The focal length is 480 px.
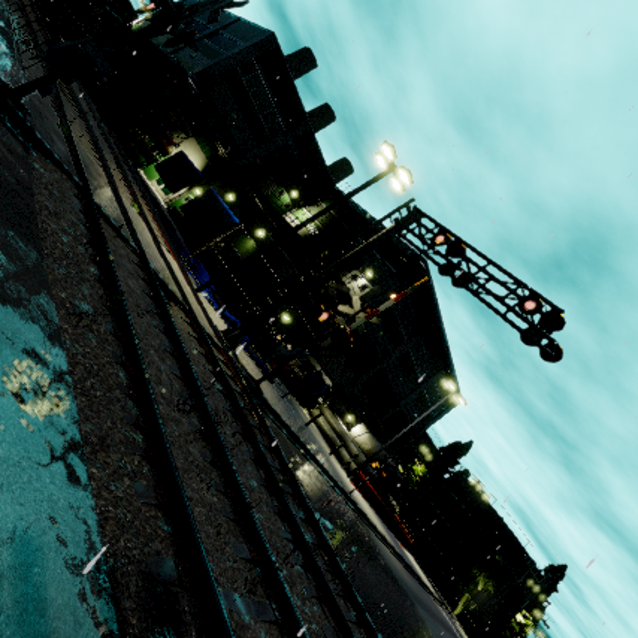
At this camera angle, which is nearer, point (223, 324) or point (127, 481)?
point (127, 481)

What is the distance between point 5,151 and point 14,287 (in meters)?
4.18

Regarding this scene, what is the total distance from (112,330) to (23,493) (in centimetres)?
364

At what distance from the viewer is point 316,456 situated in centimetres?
2230

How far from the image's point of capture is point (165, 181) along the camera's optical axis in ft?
88.6

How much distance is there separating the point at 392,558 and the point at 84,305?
1146 inches

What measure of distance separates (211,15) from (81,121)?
1141 cm

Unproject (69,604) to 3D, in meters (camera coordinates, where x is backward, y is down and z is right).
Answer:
(-3.46, 1.78, -1.55)

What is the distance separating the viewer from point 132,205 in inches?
671

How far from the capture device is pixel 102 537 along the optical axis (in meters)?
4.22

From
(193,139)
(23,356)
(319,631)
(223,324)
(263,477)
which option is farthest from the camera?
(193,139)

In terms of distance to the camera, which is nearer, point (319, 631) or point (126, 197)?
point (319, 631)

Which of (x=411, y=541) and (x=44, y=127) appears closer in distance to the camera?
(x=44, y=127)

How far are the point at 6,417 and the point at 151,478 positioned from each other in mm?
1786

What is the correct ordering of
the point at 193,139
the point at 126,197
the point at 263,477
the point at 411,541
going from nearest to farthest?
the point at 263,477 → the point at 126,197 → the point at 193,139 → the point at 411,541

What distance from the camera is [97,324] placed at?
6.85m

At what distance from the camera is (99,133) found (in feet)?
75.9

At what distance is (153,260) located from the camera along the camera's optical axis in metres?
13.9

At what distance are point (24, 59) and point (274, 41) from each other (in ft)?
89.5

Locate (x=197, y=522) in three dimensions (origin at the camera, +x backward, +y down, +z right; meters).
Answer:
(-5.92, 2.27, -1.33)

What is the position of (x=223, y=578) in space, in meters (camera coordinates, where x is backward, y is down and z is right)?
(-5.61, 2.74, -0.98)

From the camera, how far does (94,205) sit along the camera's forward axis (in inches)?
401

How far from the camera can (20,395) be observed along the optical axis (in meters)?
4.38
